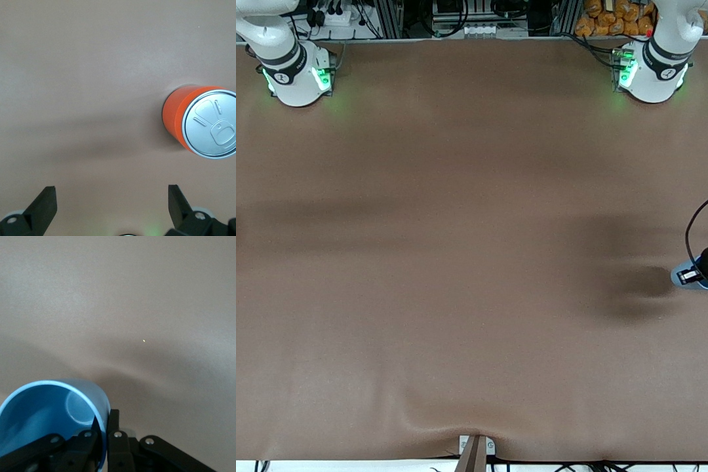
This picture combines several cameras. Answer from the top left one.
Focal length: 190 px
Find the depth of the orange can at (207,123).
43.0 cm.

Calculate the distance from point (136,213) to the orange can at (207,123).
46.1 cm.

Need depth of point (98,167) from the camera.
67.8 cm.

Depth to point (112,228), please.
71.7 cm.

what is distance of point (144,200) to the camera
68.9 cm.

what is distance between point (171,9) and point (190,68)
19.0 cm.

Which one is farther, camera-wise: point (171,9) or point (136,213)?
Point (136,213).

